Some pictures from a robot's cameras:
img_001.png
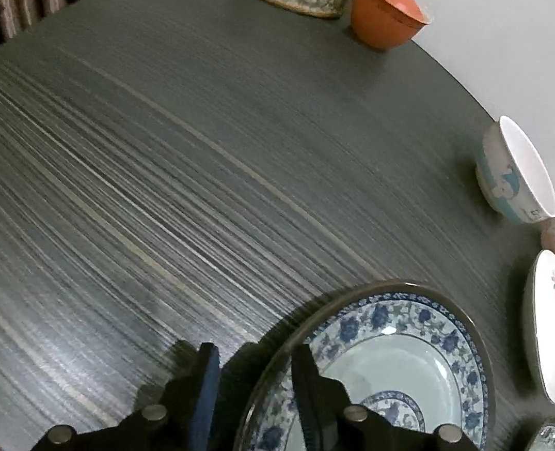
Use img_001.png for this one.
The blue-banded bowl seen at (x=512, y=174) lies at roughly 242mm from the camera.
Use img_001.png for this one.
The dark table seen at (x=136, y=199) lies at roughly 163mm from the camera.
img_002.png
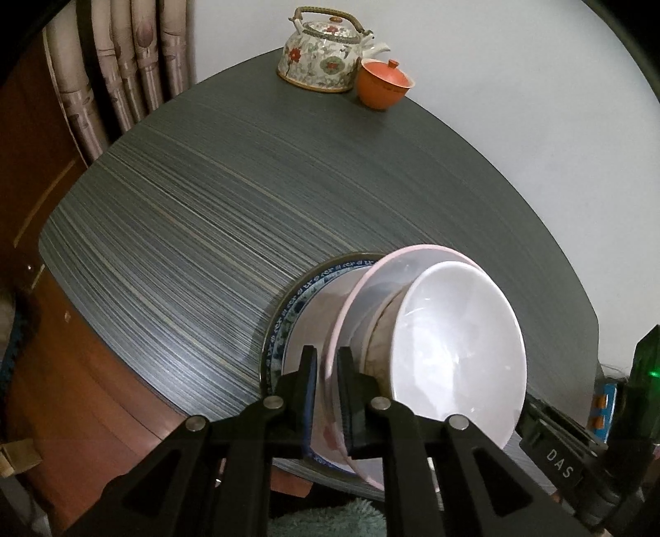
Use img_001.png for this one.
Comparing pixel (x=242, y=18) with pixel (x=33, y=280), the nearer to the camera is pixel (x=33, y=280).
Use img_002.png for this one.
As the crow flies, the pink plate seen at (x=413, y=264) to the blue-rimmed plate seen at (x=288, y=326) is 103mm.
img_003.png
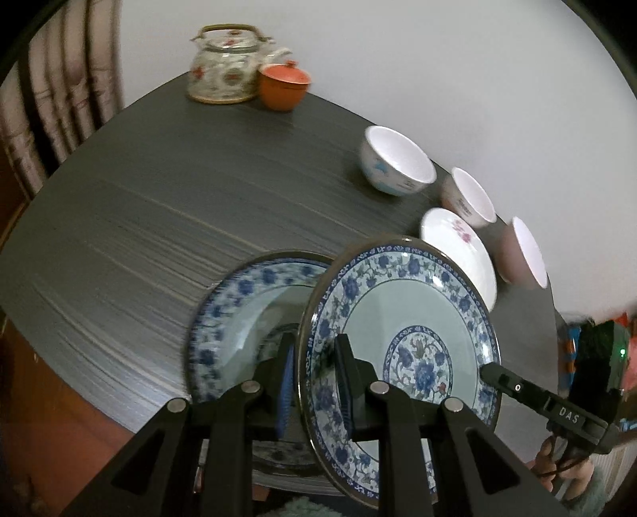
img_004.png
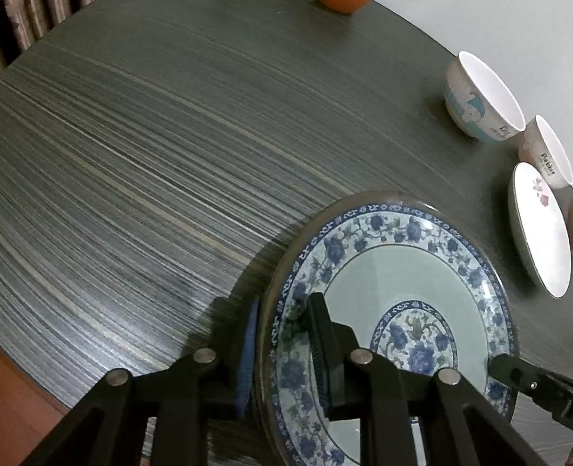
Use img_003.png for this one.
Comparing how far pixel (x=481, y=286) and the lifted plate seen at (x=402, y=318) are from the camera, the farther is pixel (x=481, y=286).
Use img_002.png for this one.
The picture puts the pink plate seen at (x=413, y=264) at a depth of 149mm.
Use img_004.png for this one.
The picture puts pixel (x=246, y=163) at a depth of 191mm.
